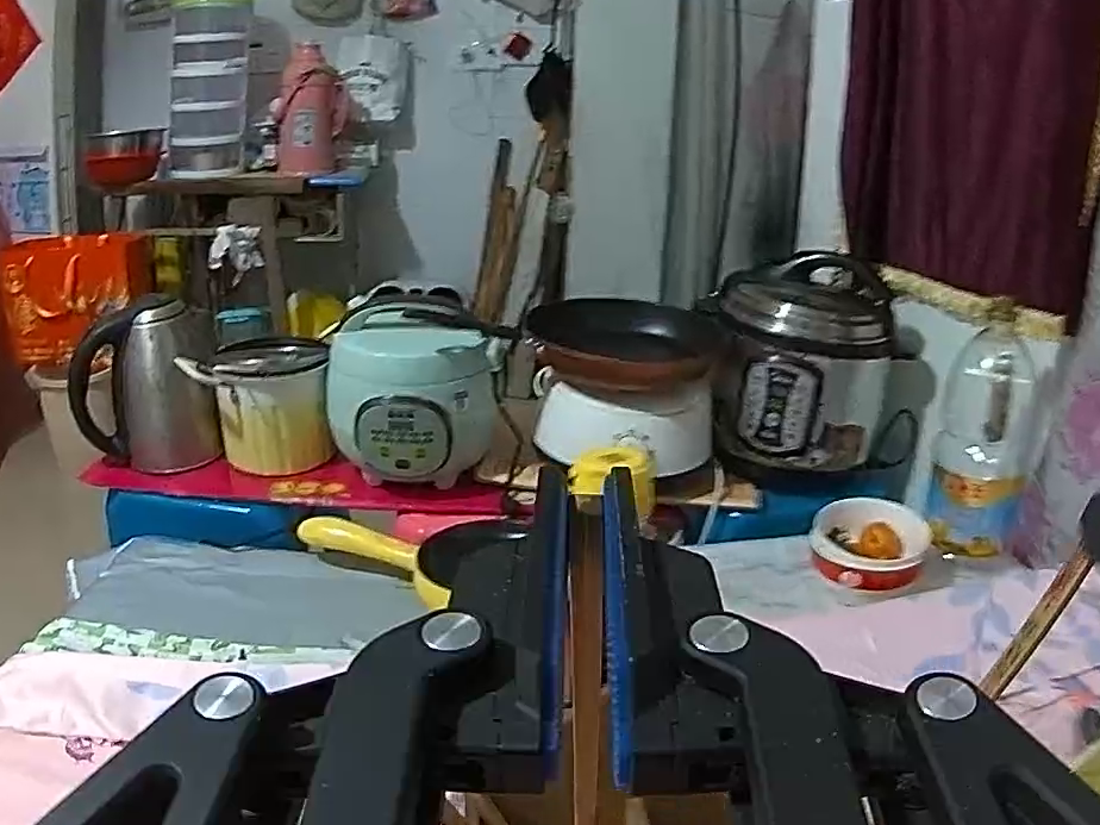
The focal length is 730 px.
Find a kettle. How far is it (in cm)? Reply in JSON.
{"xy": [167, 417], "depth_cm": 82.8}
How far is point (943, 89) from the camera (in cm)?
87.8
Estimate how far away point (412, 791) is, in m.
0.057
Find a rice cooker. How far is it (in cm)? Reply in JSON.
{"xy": [412, 406], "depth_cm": 81.1}
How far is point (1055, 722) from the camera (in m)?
0.406
